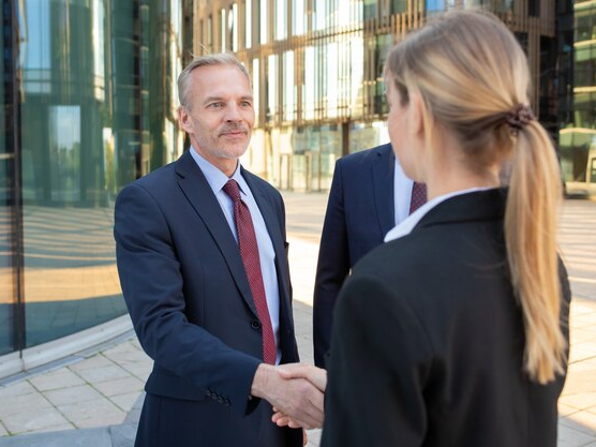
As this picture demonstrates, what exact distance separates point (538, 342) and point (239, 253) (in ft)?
4.17

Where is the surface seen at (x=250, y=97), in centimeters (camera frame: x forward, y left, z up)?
(245, 17, 45)

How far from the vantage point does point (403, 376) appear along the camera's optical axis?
3.33 feet

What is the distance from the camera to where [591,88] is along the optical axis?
31109 mm

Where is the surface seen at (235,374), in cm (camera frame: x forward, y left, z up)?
(180, 16, -39)

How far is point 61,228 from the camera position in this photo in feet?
21.7

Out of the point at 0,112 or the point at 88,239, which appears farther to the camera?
the point at 88,239

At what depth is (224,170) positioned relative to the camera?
2.39 metres

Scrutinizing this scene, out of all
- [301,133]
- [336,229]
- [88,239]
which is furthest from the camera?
[301,133]

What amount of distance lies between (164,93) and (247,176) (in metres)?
6.53

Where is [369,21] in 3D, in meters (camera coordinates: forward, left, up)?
(37.61, -3.88, 10.98)

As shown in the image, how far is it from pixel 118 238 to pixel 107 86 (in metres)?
5.64

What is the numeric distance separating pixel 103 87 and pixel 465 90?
6.66 meters

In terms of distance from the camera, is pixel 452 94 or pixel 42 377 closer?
pixel 452 94

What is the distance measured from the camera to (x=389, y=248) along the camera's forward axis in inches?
43.7

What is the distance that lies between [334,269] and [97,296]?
473 centimetres

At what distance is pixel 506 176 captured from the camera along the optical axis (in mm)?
1199

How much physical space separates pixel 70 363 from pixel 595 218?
19.5 metres

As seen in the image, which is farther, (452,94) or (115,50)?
(115,50)

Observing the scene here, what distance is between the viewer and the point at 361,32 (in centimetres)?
3784

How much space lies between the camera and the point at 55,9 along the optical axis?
6.49 m

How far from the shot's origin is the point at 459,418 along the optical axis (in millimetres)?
1079

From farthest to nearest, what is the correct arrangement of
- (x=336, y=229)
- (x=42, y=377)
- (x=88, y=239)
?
(x=88, y=239) → (x=42, y=377) → (x=336, y=229)
